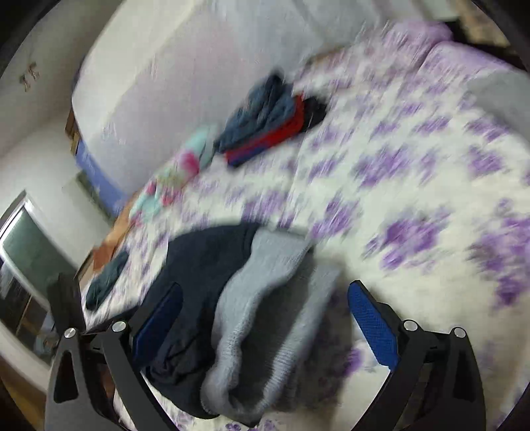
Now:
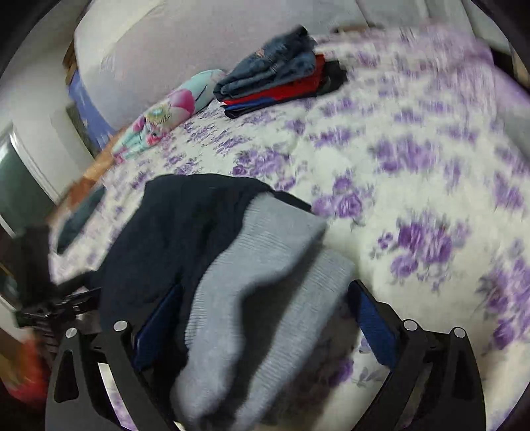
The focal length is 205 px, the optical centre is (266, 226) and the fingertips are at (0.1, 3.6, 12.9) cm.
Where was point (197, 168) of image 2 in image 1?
[211, 221]
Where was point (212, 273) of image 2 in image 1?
[225, 298]
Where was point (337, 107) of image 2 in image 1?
[322, 139]
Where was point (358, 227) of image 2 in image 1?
[348, 236]
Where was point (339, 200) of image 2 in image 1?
[332, 219]
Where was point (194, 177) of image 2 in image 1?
[209, 228]
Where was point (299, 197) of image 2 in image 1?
[299, 226]
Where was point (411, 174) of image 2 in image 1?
[391, 179]
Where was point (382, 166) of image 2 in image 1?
[366, 180]
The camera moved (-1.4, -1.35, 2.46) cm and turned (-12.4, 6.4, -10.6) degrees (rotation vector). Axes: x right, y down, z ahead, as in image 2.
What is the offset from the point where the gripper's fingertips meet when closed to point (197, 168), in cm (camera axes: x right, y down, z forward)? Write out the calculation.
In image 1: (211, 221)
Lens distortion: small
With the camera's turn undone = (211, 221) rotated by (12.4, -6.4, 10.6) degrees = (189, 162)
Disparity in x = 189 - 197 = -8 px, too small to triangulate
Depth by eye ≈ 27.9 cm
Right of the camera ≈ -10.0 cm
Down from the camera ≈ -8.4 cm
From the fingertips = (right, down, depth) - fingertips = (-10.0, -8.4, 27.9) - (0.1, 3.6, 12.9) = (-10.1, -12.0, 15.0) cm
Between the fingers? no
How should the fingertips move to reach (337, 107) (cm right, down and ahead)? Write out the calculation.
In image 1: (322, 139)
Lens distortion: too large to triangulate
Depth by eye ≈ 25.0 cm
Right of the camera ≈ 10.5 cm
Down from the camera ≈ -17.3 cm
From the fingertips = (right, down, depth) - fingertips = (10.5, -17.3, 25.0) - (0.1, 3.6, 12.9) = (10.4, -20.9, 12.1) cm
Between the fingers? no
